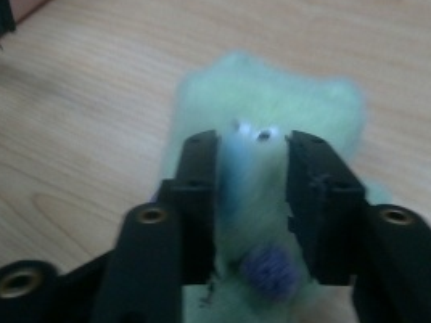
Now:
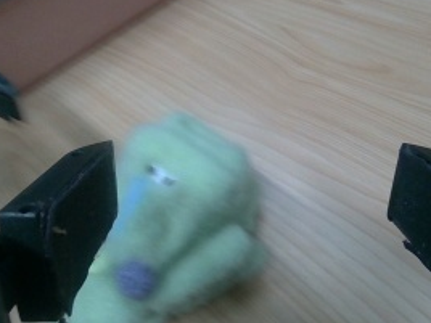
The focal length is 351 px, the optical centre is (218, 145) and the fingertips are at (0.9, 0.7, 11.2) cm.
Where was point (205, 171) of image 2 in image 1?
[316, 113]
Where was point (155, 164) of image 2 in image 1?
[240, 115]
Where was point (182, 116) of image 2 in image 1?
[241, 55]
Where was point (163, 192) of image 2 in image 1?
[266, 149]
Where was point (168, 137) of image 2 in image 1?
[242, 79]
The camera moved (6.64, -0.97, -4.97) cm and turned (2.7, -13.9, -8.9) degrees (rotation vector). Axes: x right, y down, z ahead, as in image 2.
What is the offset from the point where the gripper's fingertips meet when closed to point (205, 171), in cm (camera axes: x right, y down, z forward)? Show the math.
Same point in image 1: (316, 113)
Lens distortion: small
Corrected for the turn = (316, 113) rotated by (-2.7, 13.9, 8.9) degrees = (419, 151)
Disparity in x = 419 - 205 = 214 px
Pixels from centre = 419 - 218 = 201 px
Depth = (focal length × move right - pixels from centre × move ahead) / disparity = (351 × 6.64 - 201 × (-4.97)) / 214 = (2330.64 - (-998.97)) / 214 = 3329.61 / 214 = 15.6 cm
Right of the camera = (x - centre x) × depth / focal length = (205 - 218) × 15.6 / 351 = -0.6 cm
Down from the camera = (y - centre y) × depth / focal length = (171 - 145) × 15.6 / 351 = 1.2 cm
From the fingertips = (right, down, depth) - fingertips = (-0.6, 1.2, 15.6) - (0.9, 0.7, 11.2) = (-1.5, 0.5, 4.4) cm
Between the fingers? no
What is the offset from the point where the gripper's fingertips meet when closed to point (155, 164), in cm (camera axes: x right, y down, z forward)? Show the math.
Same point in image 1: (240, 115)
Lens distortion: small
Corrected for the turn = (240, 115) rotated by (-2.7, 13.9, 8.9) degrees = (331, 141)
Disparity in x = 331 - 155 = 176 px
Pixels from centre = 331 - 218 = 113 px
Depth = (focal length × move right - pixels from centre × move ahead) / disparity = (351 × 6.64 - 113 × (-4.97)) / 176 = (2330.64 - (-561.61)) / 176 = 2892.25 / 176 = 16.4 cm
Right of the camera = (x - centre x) × depth / focal length = (155 - 218) × 16.4 / 351 = -2.9 cm
Down from the camera = (y - centre y) × depth / focal length = (164 - 145) × 16.4 / 351 = 0.9 cm
From the fingertips = (right, down, depth) - fingertips = (-2.9, 0.9, 16.4) - (0.9, 0.7, 11.2) = (-3.8, 0.2, 5.2) cm
Between the fingers? no
